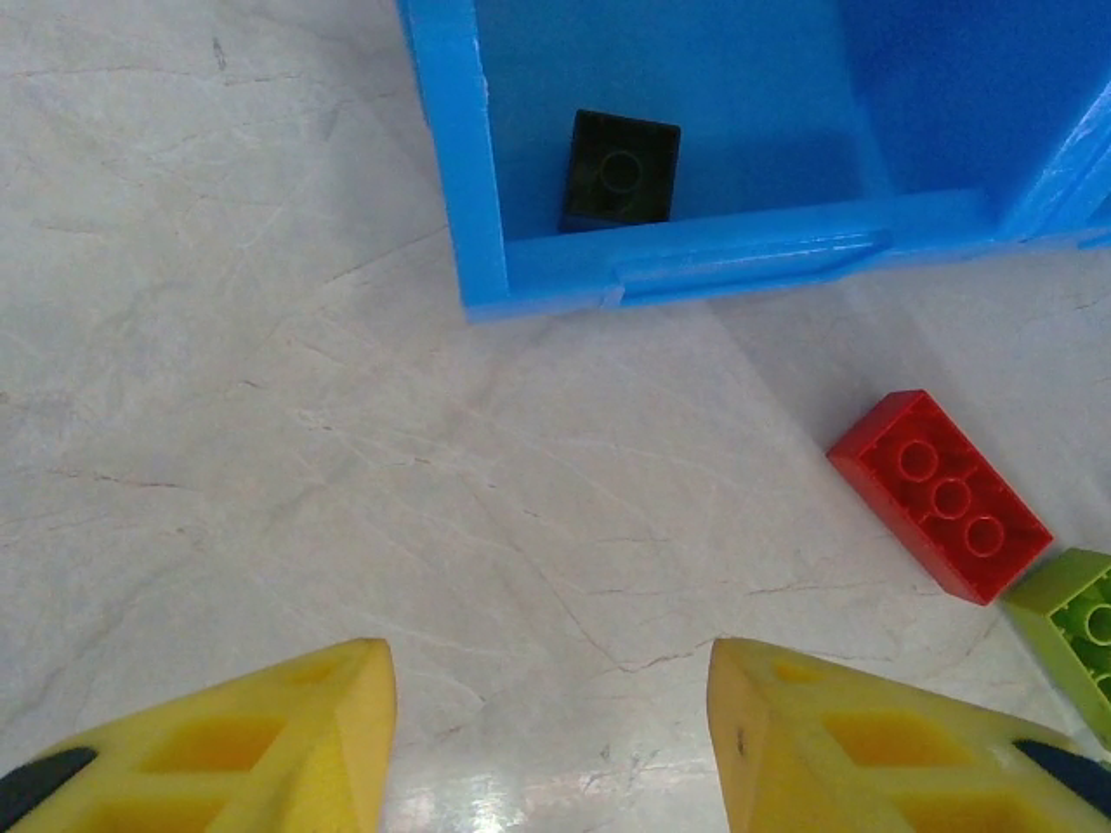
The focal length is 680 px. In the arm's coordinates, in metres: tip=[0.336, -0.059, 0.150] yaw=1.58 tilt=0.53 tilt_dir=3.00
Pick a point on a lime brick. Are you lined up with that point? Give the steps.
Lime brick: pixel (1085, 616)
Where the gripper would land: (515, 553)
Offset right in the image: about 0.179 m
Offset up in the image: about -0.021 m
Image right, in the arm's axes = (cos(yaw), sin(yaw)) = (cos(1.58), sin(1.58)) = (-0.009, 1.000)
Image up, in the arm's axes = (-sin(yaw), cos(yaw)) = (-1.000, -0.009)
Move = offset right * image right + offset up * image up = 0.179 * (-0.009, 1.000) + (-0.021) * (-1.000, -0.009) = (0.019, 0.179) m
New position = tip + move = (0.336, -0.059) + (0.019, 0.179) = (0.355, 0.120) m
Length of the move = sqrt(0.019^2 + 0.179^2) = 0.180 m
Lined up (within 0.02 m)? 0.180 >= 0.02, so no
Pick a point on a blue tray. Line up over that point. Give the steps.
Blue tray: pixel (729, 252)
Where the gripper would land: (515, 553)
Offset right in the image: about 0.054 m
Offset up in the image: about 0.083 m
Image right, in the arm's axes = (cos(yaw), sin(yaw)) = (cos(1.58), sin(1.58)) = (-0.009, 1.000)
Image up, in the arm's axes = (-sin(yaw), cos(yaw)) = (-1.000, -0.009)
Move = offset right * image right + offset up * image up = 0.054 * (-0.009, 1.000) + 0.083 * (-1.000, -0.009) = (-0.083, 0.053) m
New position = tip + move = (0.336, -0.059) + (-0.083, 0.053) = (0.253, -0.006) m
Length of the move = sqrt((-0.083)^2 + 0.053^2) = 0.098 m
Already lined up (within 0.02 m)? 0.098 >= 0.02, so no
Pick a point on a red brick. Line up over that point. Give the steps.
Red brick: pixel (940, 495)
Where the gripper would land: (515, 553)
Offset right in the image: about 0.134 m
Offset up in the image: about 0.018 m
Image right, in the arm's axes = (cos(yaw), sin(yaw)) = (cos(1.58), sin(1.58)) = (-0.009, 1.000)
Image up, in the arm's axes = (-sin(yaw), cos(yaw)) = (-1.000, -0.009)
Move = offset right * image right + offset up * image up = 0.134 * (-0.009, 1.000) + 0.018 * (-1.000, -0.009) = (-0.019, 0.134) m
New position = tip + move = (0.336, -0.059) + (-0.019, 0.134) = (0.317, 0.075) m
Length of the move = sqrt((-0.019)^2 + 0.134^2) = 0.135 m
Already lined up (within 0.02 m)? 0.135 >= 0.02, so no
